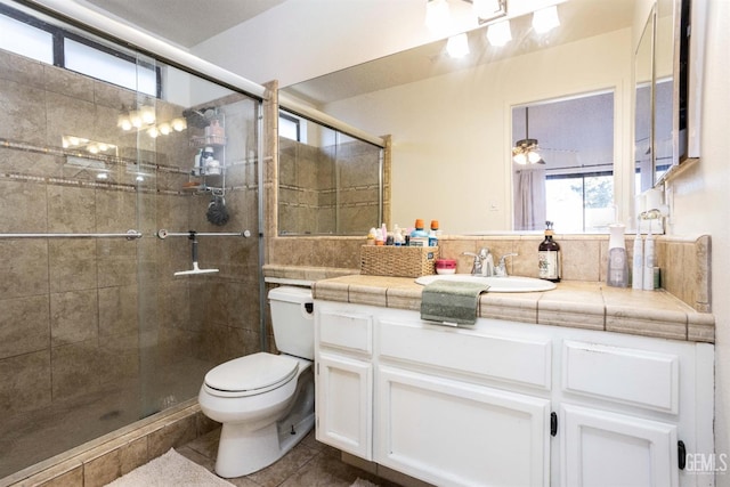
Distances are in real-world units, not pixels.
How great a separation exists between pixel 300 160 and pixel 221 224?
2.37 ft

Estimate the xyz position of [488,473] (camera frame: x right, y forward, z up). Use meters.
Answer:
(0.38, 1.04, -0.70)

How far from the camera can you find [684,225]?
960mm

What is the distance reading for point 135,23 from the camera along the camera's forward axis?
243cm

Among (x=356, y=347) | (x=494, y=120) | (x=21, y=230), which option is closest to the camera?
(x=356, y=347)

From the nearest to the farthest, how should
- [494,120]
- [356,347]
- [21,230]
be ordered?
[356,347], [494,120], [21,230]

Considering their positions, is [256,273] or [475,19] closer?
[475,19]

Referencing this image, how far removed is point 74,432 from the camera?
1.67m

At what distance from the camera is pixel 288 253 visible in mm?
2209

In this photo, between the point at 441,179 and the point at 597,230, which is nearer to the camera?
the point at 597,230

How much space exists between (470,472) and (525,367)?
40 cm

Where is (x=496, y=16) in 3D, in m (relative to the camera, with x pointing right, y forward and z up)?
(0.59, 1.53, 1.02)

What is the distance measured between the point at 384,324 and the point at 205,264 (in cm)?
164

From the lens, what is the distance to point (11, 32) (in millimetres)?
1726

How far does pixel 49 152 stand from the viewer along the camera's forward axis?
199 cm

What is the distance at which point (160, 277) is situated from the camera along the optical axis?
85.4 inches

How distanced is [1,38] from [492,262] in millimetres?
2651

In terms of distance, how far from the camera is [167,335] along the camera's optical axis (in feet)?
7.43

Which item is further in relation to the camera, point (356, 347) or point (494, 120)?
point (494, 120)

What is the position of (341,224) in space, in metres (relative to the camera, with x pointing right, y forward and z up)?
(-0.14, 2.09, 0.12)

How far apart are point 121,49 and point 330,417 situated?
2102 mm

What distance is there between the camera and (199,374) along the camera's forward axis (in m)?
2.19

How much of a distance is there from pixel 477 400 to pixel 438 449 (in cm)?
24
